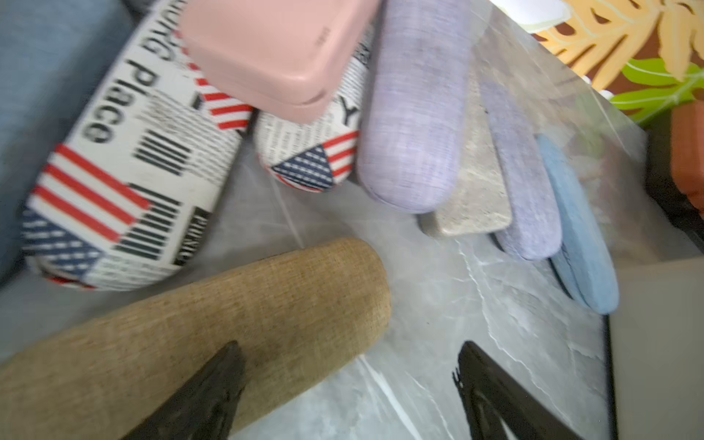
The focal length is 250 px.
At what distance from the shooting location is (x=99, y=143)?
0.331 feet

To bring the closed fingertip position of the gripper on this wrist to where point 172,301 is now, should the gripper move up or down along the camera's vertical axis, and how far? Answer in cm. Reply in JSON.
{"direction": "up", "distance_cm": 2.0}

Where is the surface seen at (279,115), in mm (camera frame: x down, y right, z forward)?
(-48, -35, 123)

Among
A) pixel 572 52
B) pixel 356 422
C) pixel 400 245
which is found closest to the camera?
pixel 356 422

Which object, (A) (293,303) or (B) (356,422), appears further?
(B) (356,422)

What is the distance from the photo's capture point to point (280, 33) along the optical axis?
10.6 centimetres

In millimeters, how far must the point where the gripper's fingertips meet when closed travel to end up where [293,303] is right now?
33

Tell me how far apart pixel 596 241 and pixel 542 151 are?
0.284 feet

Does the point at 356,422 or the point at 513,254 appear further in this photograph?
the point at 513,254

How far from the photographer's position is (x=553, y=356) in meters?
0.209

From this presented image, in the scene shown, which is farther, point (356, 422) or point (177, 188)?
point (356, 422)

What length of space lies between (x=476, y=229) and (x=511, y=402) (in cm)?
12.3

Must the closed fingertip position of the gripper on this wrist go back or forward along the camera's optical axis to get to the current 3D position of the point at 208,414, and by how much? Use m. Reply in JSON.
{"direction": "back", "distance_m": 0.022}

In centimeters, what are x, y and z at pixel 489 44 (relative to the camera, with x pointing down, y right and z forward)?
(-19.9, 17.2, 30.3)

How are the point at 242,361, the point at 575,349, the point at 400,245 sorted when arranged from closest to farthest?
1. the point at 242,361
2. the point at 400,245
3. the point at 575,349

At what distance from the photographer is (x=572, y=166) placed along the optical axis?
30.2cm

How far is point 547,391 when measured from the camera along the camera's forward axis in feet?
0.645

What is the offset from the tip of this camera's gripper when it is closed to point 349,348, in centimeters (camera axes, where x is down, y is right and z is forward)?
(0.9, 0.0, 2.4)

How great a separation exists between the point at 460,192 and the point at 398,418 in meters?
0.143

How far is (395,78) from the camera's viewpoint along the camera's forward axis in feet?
0.472

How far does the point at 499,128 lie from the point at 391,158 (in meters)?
0.128

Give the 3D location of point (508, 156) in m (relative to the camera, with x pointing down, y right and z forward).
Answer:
(-0.046, 0.128, 0.200)

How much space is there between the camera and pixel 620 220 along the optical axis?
310mm

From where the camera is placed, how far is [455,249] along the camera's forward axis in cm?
19.9

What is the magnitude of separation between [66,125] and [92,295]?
0.070 metres

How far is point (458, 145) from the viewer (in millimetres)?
145

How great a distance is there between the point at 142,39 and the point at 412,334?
21.4 cm
